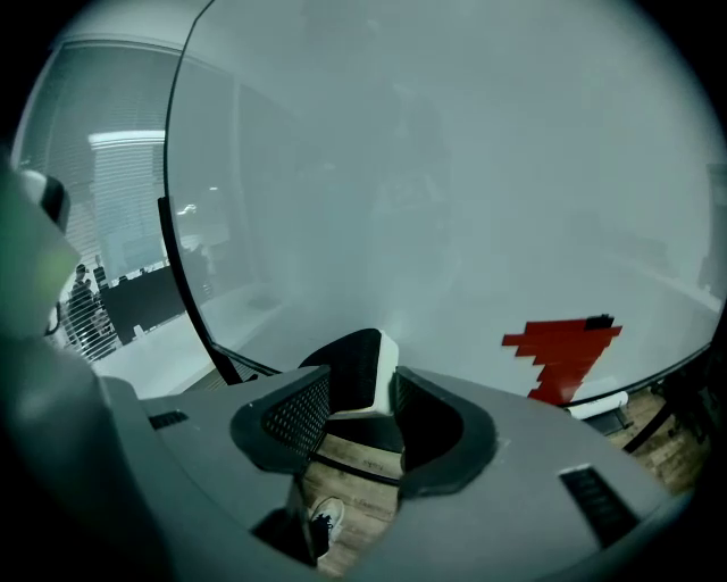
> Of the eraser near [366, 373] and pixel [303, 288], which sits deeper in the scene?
pixel [303, 288]
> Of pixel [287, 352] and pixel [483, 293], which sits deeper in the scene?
pixel [287, 352]
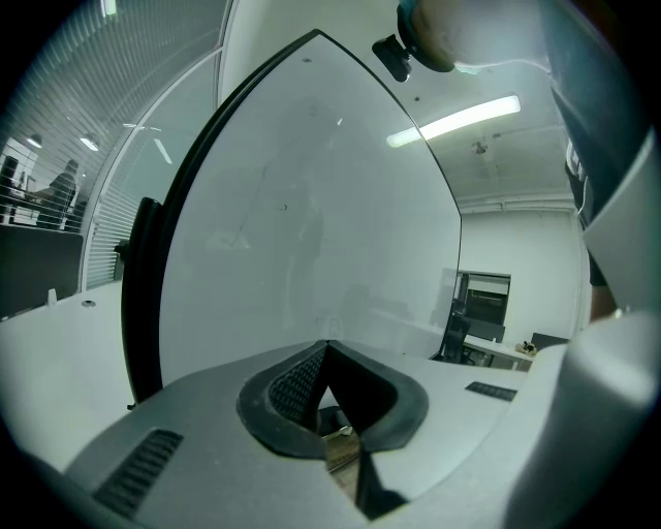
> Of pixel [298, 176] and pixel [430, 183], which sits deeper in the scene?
pixel [430, 183]
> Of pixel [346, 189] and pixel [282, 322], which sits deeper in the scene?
pixel [346, 189]
